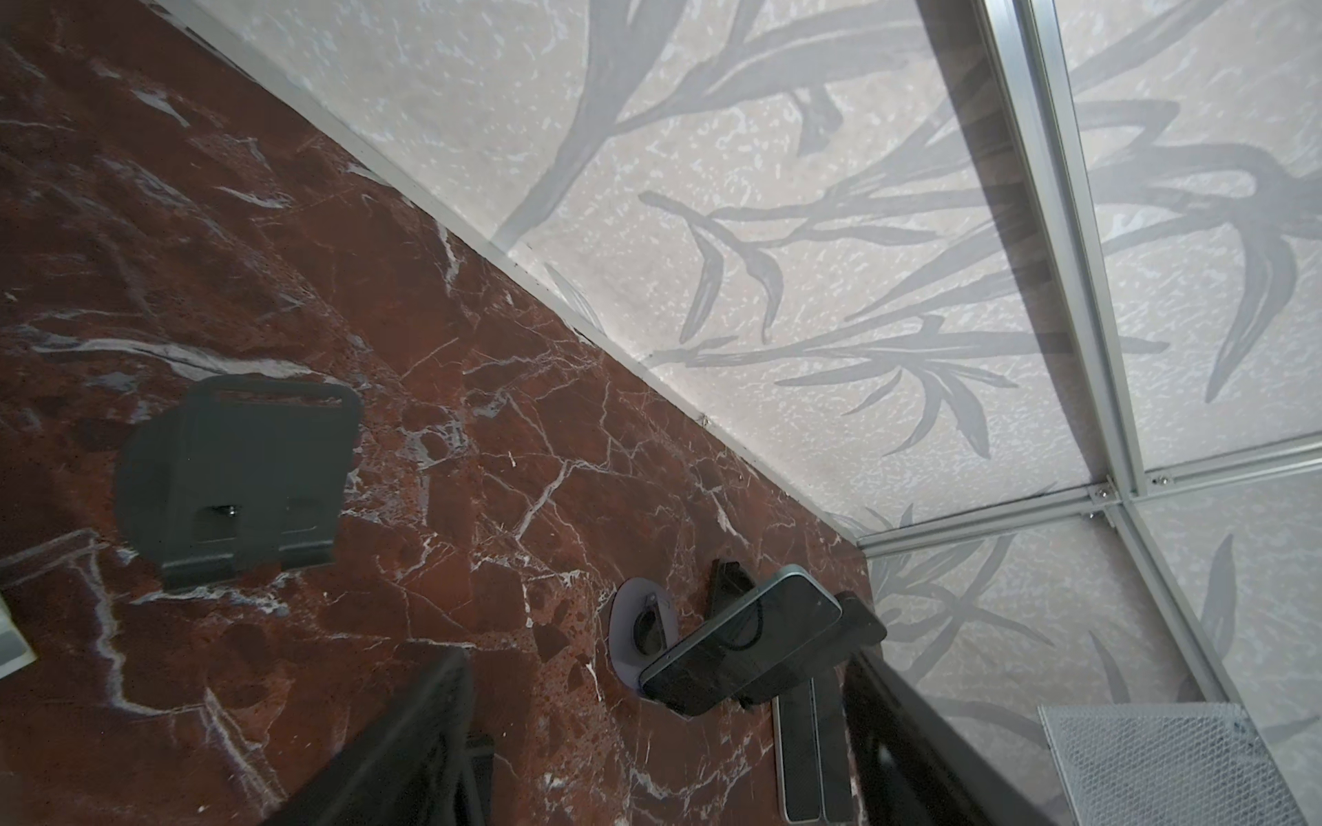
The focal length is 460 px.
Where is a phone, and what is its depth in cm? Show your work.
Position in the image: (782, 615)
Endpoints: (658, 700), (822, 587)
Apparent size = sqrt((822 - 658)^2 + (700 - 587)^2) = 199 px
Real size ≈ 14.6 cm
Distance = focal length * real size / apparent size = 460 * 14.6 / 199 = 33.7 cm
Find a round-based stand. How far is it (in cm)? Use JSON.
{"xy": [635, 595], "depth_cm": 40.7}
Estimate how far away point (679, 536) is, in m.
0.479
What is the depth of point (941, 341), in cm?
51.3
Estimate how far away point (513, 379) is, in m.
0.389
